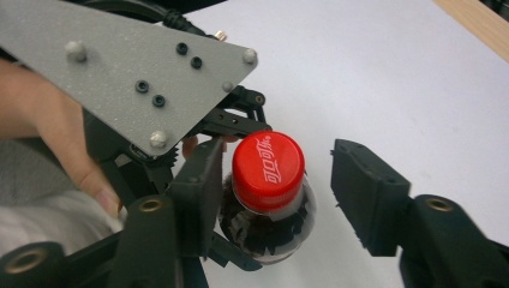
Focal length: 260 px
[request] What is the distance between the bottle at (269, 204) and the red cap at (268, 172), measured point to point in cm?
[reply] 1.3cm
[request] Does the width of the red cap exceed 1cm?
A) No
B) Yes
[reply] B) Yes
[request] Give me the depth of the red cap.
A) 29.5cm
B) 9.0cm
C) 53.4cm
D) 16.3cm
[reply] B) 9.0cm
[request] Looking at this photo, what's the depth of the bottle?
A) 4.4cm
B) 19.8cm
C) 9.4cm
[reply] C) 9.4cm
